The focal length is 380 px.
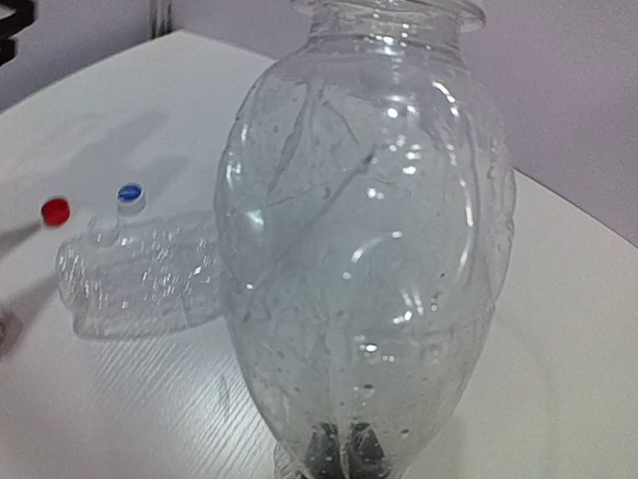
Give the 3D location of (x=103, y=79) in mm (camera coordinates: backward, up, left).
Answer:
(-625, 320, 431)

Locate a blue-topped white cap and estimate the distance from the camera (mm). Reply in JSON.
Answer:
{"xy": [130, 194], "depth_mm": 386}

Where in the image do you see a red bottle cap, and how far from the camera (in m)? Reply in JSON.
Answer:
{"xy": [56, 209], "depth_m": 0.360}

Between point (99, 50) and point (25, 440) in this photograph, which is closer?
point (25, 440)

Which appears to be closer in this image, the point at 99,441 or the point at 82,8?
the point at 99,441

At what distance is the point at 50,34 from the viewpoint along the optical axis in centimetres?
52.2

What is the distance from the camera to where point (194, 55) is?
2.357 ft

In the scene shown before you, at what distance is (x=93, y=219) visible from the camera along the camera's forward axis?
36.9 centimetres

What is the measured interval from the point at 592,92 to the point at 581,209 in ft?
0.613

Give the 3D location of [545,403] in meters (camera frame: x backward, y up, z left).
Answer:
(-0.276, -0.148, -0.204)

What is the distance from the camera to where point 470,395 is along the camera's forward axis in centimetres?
28.2

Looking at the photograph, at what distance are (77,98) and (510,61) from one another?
727 millimetres

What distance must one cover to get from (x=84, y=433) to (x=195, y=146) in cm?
37.5

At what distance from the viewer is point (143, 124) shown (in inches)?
20.13

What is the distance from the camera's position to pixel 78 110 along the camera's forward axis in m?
0.533

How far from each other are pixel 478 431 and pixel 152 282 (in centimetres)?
31.3

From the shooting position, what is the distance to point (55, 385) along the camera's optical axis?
0.240 meters

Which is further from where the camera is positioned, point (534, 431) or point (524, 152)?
point (524, 152)

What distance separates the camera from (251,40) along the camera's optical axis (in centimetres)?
67.2
